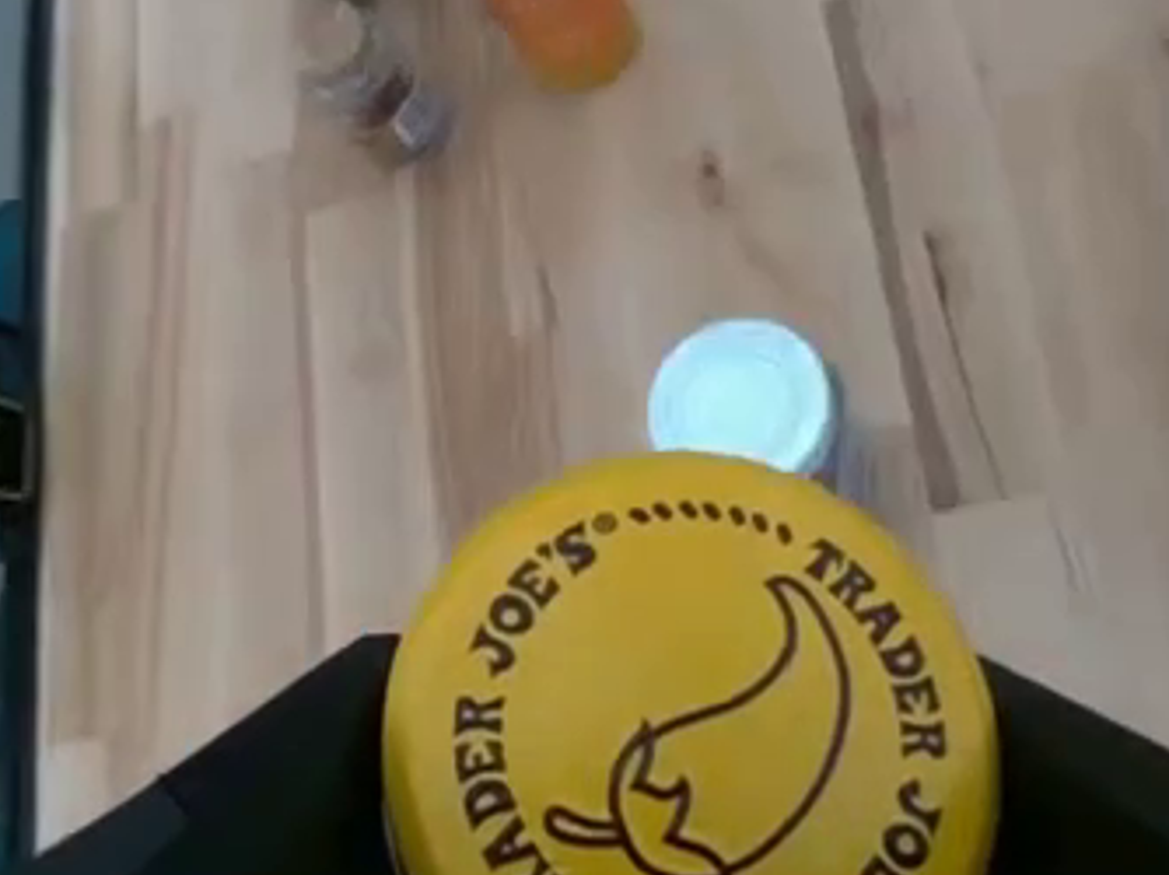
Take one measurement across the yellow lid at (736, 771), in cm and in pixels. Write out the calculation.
Actual size ≈ 4.7 cm
Opposite edges: (383, 771), (999, 771)
Size in the image = 999 − 383 = 616 px
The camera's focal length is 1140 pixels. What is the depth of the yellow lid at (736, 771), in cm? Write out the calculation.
Depth = focal length × actual size / size in the image = 1140 × 4.7 / 616 = 8.7 cm
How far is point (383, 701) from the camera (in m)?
0.091
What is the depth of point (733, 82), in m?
0.423
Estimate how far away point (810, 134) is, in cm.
40.7
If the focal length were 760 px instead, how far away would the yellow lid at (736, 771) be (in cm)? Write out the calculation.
Depth = focal length × actual size / size in the image = 760 × 4.7 / 616 = 5.8 cm
